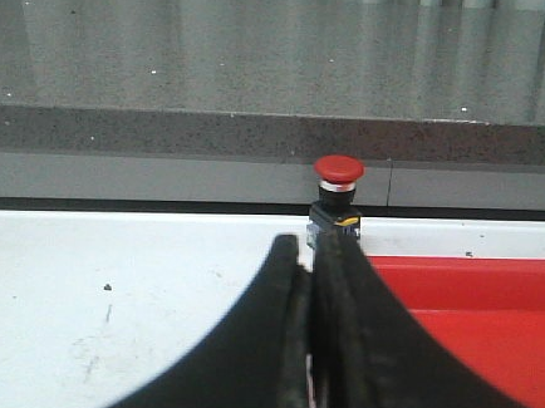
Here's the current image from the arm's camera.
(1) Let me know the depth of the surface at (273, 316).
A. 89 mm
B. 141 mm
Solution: A
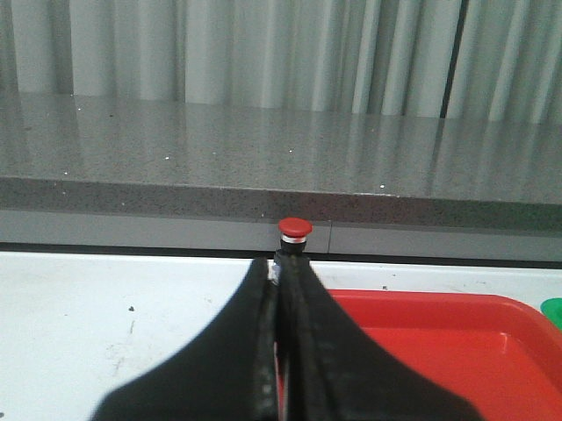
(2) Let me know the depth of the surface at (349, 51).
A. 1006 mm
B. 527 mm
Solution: A
